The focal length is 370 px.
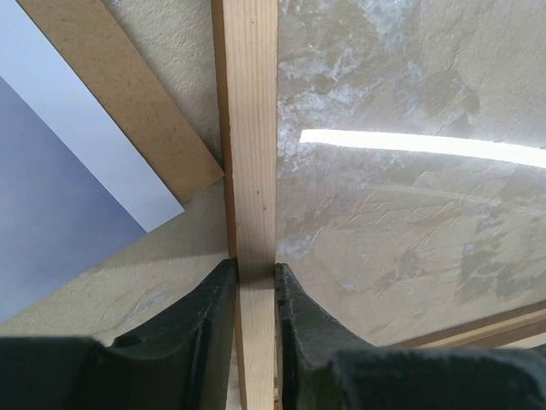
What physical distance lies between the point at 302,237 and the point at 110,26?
10.9cm

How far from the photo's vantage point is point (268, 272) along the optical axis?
0.14m

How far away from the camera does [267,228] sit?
135mm

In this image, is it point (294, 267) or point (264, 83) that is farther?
point (294, 267)

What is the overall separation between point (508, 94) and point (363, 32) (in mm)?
80

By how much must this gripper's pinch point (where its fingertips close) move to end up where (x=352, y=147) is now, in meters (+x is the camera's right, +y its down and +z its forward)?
(0.040, -0.049, 0.002)

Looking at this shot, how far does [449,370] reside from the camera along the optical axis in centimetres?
3.2

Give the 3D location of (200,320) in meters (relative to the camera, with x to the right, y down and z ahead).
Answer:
(-0.017, 0.027, 0.085)

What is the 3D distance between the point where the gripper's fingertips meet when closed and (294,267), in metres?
0.03

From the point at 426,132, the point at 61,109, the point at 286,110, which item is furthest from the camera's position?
the point at 426,132

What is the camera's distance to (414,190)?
0.17 metres

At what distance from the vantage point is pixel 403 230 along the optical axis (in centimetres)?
18.4

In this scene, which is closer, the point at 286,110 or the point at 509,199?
the point at 286,110

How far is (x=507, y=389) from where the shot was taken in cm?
3.1

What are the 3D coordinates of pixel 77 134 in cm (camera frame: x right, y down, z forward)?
(-6.0, -2.1, 11.2)

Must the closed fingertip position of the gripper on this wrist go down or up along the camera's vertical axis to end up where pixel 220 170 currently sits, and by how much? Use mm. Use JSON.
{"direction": "up", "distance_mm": 38}

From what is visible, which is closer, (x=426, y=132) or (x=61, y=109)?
(x=61, y=109)

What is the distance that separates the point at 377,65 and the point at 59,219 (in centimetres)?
12.5

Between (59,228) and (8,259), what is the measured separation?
0.068 feet

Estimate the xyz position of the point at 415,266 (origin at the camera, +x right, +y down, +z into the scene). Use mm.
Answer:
(79, 34, 202)

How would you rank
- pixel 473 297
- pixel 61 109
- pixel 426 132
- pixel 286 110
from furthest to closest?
pixel 473 297
pixel 426 132
pixel 286 110
pixel 61 109

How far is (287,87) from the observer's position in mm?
129

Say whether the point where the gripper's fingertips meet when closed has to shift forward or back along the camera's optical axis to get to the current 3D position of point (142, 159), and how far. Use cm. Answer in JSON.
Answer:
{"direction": "back", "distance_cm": 2.7}

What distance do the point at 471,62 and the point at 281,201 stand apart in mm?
94

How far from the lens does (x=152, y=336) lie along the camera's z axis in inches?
2.90

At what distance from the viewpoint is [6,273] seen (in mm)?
128

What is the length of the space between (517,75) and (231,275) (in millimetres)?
146
